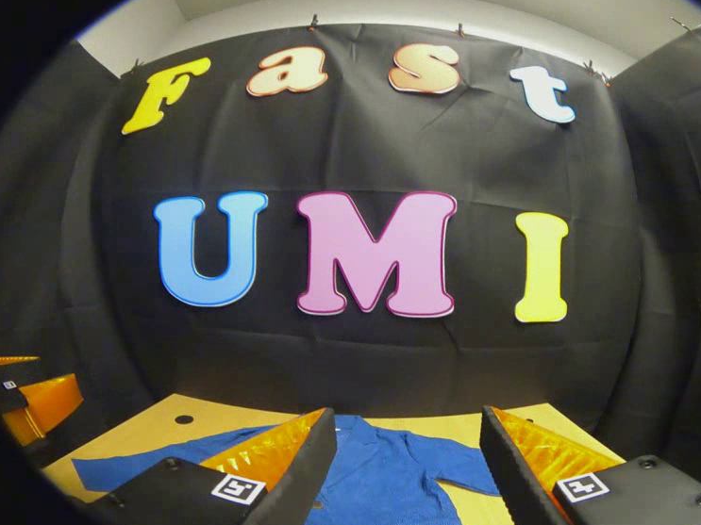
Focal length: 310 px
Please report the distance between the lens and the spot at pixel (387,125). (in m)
0.692 m
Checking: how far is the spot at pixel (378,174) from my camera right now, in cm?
68.1 cm
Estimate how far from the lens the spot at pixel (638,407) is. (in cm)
47.8 cm
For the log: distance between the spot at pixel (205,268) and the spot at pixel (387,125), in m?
0.598 m
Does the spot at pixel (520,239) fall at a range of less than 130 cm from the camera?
yep
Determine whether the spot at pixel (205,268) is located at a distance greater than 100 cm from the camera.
nope
